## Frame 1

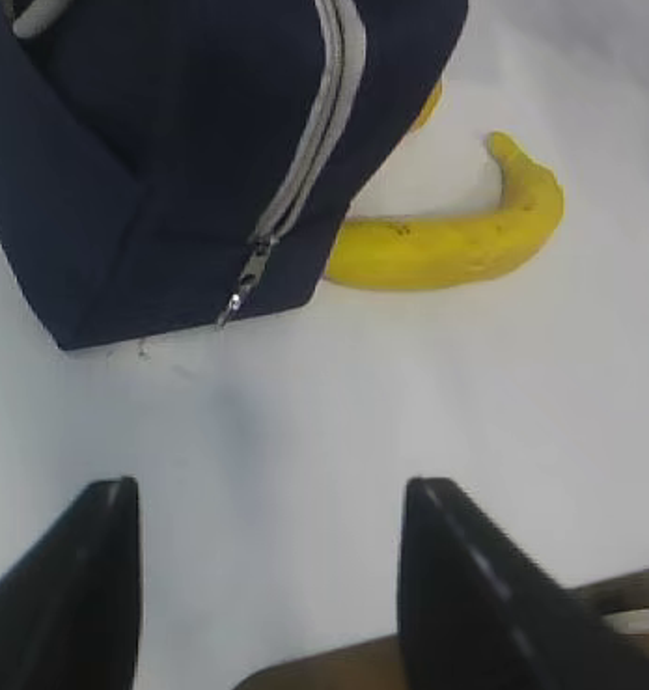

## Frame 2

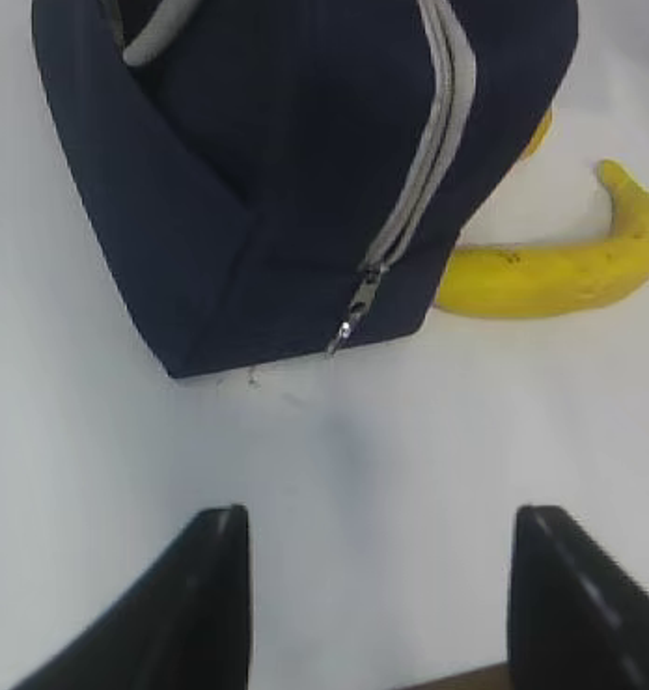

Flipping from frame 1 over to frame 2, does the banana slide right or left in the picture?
right
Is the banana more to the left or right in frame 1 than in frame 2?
left
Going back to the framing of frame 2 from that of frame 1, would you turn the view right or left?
left
